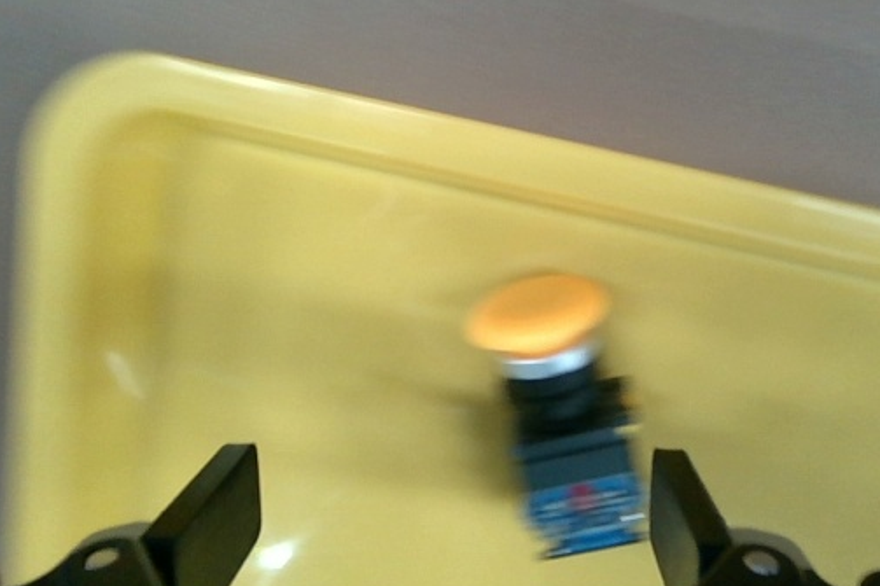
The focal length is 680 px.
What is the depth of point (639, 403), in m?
0.216
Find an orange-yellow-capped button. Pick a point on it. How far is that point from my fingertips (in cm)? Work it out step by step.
Where the fingertips would meet: pixel (461, 466), depth: about 16.4 cm
Orange-yellow-capped button: pixel (534, 317), depth: about 19.8 cm
Ahead = object depth - fingertip depth = 19.8 - 16.4 = 3.4 cm
Right of the fingertips: about 1.9 cm
Down from the fingertips: about -3.1 cm
Straight-line distance = sqrt(ahead^2 + right^2 + down^2) = sqrt(3.4^2 + 1.9^2 + (-3.1)^2) = 5.0 cm
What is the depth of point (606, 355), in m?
0.213
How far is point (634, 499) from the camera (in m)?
0.200
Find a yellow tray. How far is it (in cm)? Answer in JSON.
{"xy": [259, 256], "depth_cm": 21.0}
